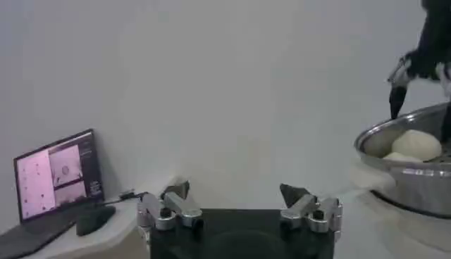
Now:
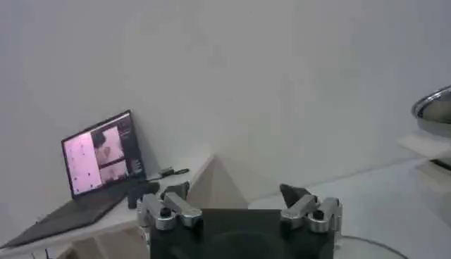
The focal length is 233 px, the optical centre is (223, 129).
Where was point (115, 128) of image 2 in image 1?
[75, 147]
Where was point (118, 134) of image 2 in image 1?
[78, 153]
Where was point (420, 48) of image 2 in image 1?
[368, 83]
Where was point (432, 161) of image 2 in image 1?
[371, 191]
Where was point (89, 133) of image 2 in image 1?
[47, 151]
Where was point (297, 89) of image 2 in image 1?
[260, 115]
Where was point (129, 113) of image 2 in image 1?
[91, 132]
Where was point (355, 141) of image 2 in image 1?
[314, 167]
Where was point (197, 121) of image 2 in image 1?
[162, 143]
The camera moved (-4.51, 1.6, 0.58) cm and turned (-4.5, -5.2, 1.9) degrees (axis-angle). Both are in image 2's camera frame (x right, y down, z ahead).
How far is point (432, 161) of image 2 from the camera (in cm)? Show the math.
In image 1: (371, 191)
Lens distortion: small
Corrected for the turn = (371, 191) rotated by (4.5, 5.2, -1.9) degrees = (401, 170)
Shift in x = 401 - 432 = -31 px
Pixels from centre = 401 - 223 = 178 px
Depth = (focal length * move right - pixels from centre * move ahead) / shift = (233 * (-4.51) - 178 * 0.58) / (-31) = (-1050.83 - 103.24) / (-31) = -1154.07 / (-31) = 37.2 cm
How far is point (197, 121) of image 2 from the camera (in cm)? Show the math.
In image 1: (162, 143)
Lens distortion: small
Corrected for the turn = (162, 143) rotated by (4.5, 5.2, -1.9) degrees = (184, 126)
Shift in x = 184 - 197 = -13 px
Pixels from centre = 184 - 223 = -39 px
Depth = (focal length * move right - pixels from centre * move ahead) / shift = (233 * (-4.51) - (-39) * 0.58) / (-13) = (-1050.83 - (-22.62)) / (-13) = -1028.21 / (-13) = 79.1 cm
